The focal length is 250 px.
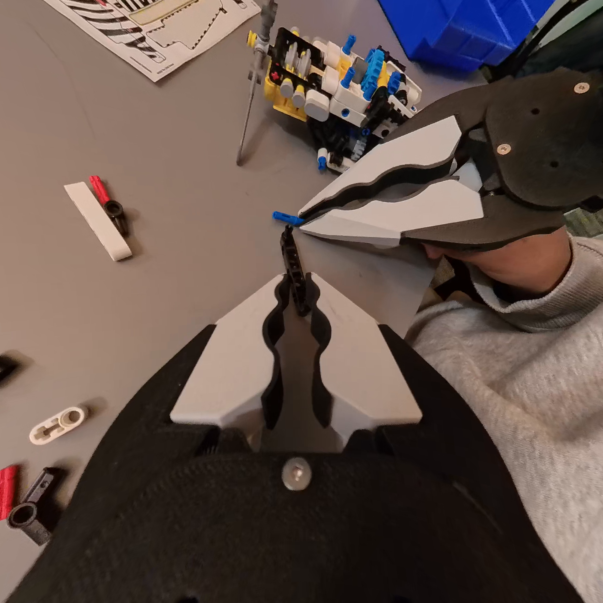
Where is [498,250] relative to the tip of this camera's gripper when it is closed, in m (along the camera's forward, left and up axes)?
(0.015, -0.130, 0.019)

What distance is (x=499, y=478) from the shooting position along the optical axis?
53 millimetres

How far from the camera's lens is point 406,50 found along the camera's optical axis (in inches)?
12.38

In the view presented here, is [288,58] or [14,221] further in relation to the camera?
[288,58]

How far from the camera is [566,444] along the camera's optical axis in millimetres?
122

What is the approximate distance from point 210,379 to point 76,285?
0.286ft

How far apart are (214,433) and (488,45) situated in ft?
1.741

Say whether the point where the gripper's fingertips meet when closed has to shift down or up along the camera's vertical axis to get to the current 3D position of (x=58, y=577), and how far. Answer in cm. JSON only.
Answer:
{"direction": "down", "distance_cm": 5.9}

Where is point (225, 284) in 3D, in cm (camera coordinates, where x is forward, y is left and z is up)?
(14.2, 4.3, 0.9)

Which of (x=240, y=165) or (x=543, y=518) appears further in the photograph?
(x=240, y=165)

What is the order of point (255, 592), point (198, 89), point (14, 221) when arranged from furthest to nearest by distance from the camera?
point (198, 89) > point (14, 221) > point (255, 592)

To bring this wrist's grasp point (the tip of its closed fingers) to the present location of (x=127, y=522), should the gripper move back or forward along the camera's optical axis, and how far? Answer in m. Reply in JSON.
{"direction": "back", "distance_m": 0.109}

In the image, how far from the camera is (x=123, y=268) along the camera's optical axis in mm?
121

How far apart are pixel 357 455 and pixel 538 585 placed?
0.104 feet

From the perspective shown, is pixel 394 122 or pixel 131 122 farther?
pixel 394 122

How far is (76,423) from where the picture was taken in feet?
0.311

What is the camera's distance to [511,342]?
0.210 m

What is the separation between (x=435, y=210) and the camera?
13.7cm

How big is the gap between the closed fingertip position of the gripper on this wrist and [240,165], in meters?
0.086

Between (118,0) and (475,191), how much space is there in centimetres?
24.1

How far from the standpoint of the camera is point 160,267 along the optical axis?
12.9cm

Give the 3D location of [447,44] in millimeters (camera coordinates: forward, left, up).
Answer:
(301, -174, 305)

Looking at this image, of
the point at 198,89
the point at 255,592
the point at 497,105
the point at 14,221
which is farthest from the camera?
the point at 198,89

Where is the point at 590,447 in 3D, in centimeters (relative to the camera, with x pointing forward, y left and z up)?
(11.7, -13.4, -6.7)

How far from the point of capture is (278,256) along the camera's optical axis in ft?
0.533

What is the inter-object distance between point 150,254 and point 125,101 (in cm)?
9.1

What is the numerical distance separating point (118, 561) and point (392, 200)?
165mm
